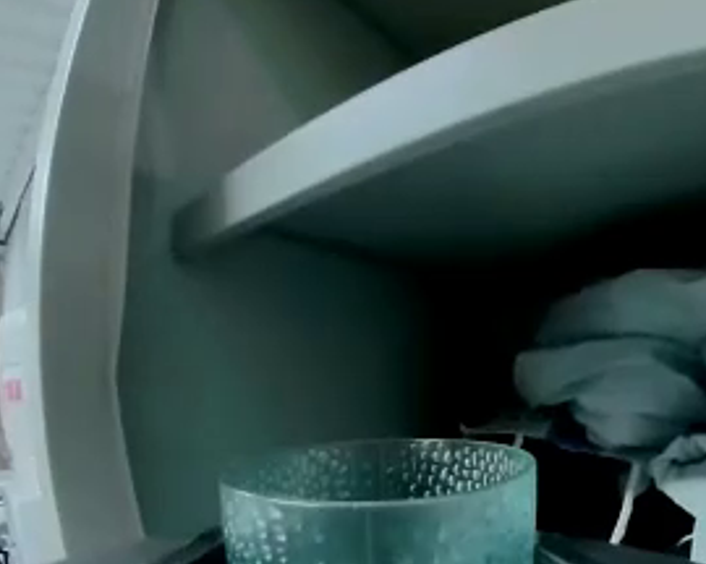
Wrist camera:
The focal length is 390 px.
(1) Of point [145, 332] and point [333, 84], which one is farther from the camera?
Solution: Point [333, 84]
(2) Estimate how far from the lens point [375, 74] is. I need it in cm.
Solution: 31.3 centimeters
(3) What's the distance from my viewpoint to point [207, 254]? I need it in cm.
Solution: 16.7 centimeters
(4) If I'm looking through this camera, how far away is point [325, 408]? I need it in cm.
Solution: 20.6 centimeters
(5) For the log: distance between point [176, 236] and point [207, 442]? I need it in cm.
Solution: 8.7 centimeters
(6) Can you measure point [207, 254] to point [375, 74]? I need it in cm.
Solution: 22.9 centimeters
(7) How far apart, point to point, are point [325, 408] and point [333, 84]? I need it in cm.
Solution: 21.4 centimeters
